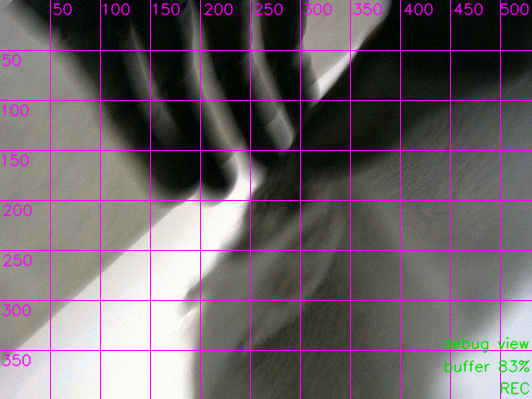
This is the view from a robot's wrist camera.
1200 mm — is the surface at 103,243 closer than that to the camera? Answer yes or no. yes
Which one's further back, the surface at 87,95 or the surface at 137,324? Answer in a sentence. The surface at 87,95 sits farther back.
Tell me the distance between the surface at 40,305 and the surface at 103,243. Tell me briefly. Best guess: 140 mm.
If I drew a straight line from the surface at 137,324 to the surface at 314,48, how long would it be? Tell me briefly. roughly 712 mm
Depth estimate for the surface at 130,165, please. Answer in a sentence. It's about 601 mm away.
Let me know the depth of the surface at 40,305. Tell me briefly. Estimated at 548 mm.
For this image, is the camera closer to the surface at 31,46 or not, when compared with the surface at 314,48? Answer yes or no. yes
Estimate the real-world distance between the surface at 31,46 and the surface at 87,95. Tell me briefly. Approximately 100 mm.
